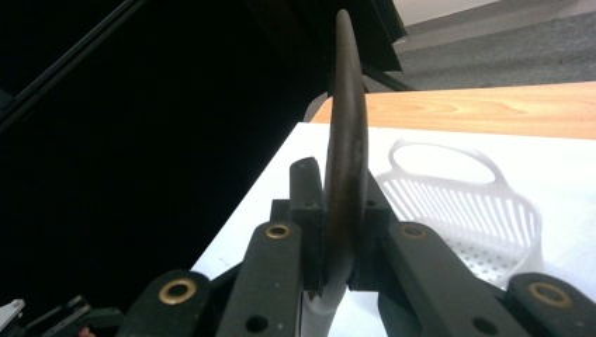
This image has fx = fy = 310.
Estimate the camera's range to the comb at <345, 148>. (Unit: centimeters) 6.7
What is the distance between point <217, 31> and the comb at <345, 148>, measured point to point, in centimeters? 125.9
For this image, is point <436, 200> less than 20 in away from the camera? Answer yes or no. Yes.
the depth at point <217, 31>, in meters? 1.169
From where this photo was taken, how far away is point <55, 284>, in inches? 36.8
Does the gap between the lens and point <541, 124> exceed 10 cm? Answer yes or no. Yes.
